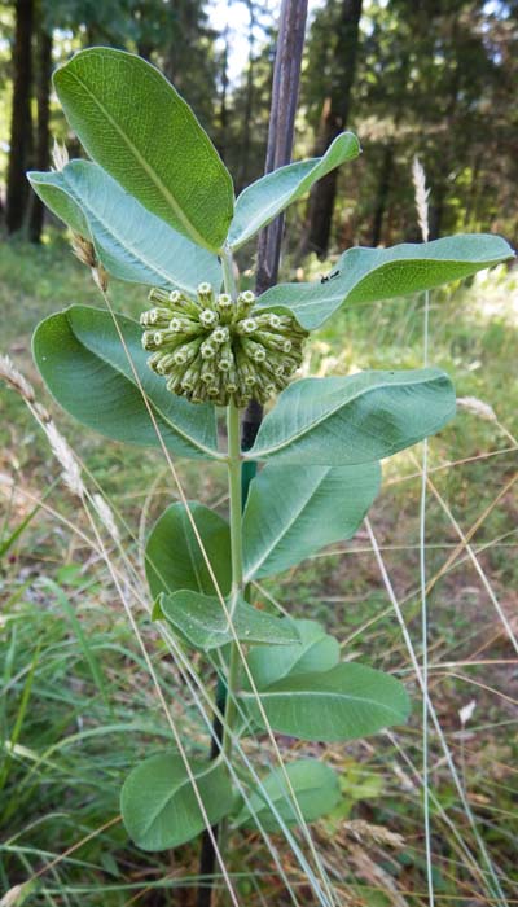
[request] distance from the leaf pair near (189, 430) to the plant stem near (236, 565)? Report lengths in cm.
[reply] 7.1cm
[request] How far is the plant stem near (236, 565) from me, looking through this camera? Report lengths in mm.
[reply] 432mm
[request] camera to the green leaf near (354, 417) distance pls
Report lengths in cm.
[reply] 38.6cm
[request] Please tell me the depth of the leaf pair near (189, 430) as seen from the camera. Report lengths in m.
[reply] 0.428m
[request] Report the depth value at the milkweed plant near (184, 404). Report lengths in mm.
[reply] 432mm
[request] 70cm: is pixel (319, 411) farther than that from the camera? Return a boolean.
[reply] False
